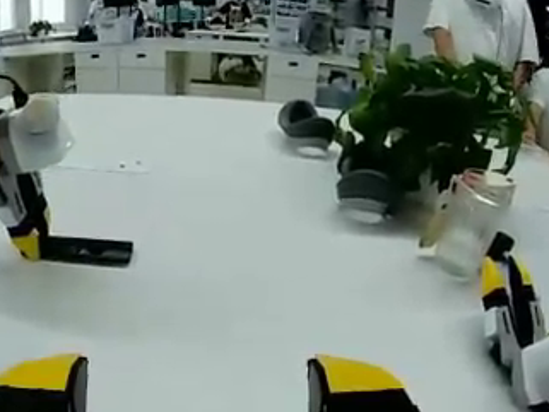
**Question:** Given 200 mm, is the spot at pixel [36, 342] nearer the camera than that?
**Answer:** Nope

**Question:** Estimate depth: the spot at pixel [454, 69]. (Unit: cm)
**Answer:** It's about 52.8 cm away.

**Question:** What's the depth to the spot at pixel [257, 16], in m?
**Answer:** Roughly 3.540 m from the viewpoint.

